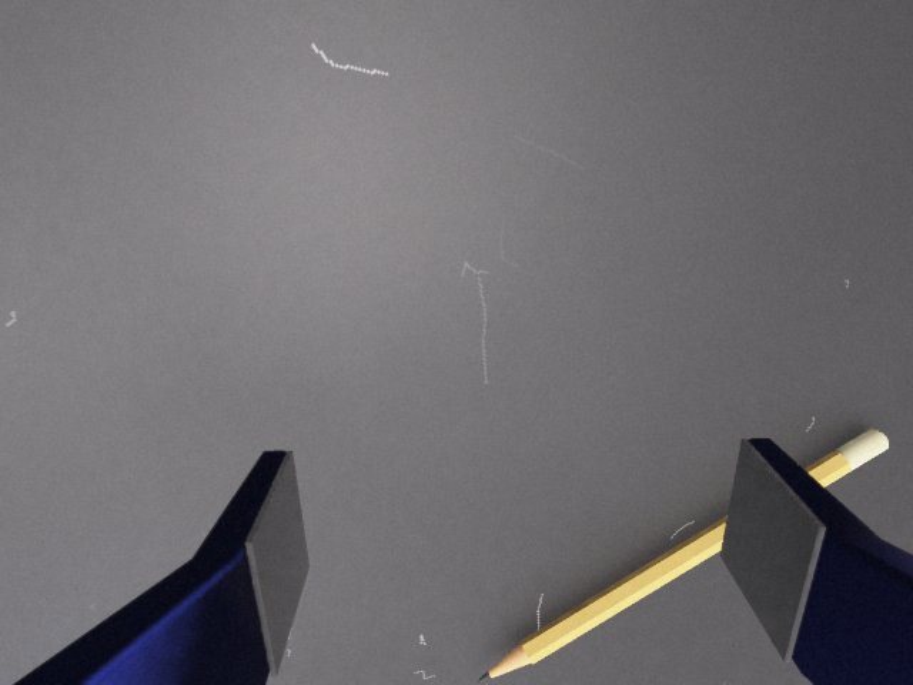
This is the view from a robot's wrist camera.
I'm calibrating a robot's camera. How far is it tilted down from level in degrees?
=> About 63 degrees
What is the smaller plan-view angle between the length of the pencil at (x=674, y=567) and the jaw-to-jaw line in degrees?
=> About 26 degrees
